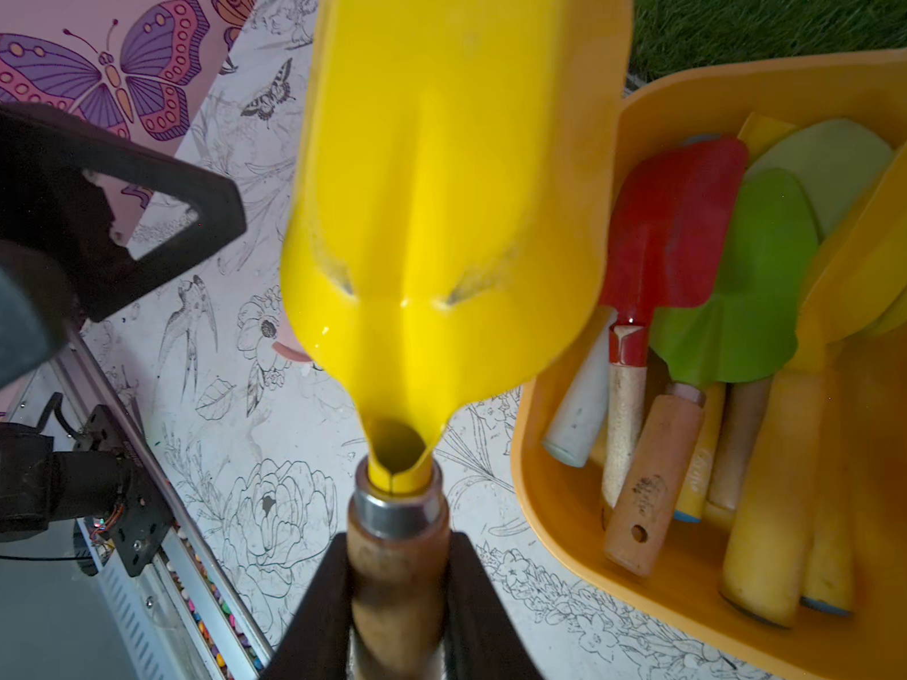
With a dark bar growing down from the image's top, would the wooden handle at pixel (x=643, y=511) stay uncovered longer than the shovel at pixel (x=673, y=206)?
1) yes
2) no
1) yes
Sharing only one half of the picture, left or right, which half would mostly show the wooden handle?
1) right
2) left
1) right
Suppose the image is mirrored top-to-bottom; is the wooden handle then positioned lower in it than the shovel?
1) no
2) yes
1) no
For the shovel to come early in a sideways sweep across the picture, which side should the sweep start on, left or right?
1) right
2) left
1) right
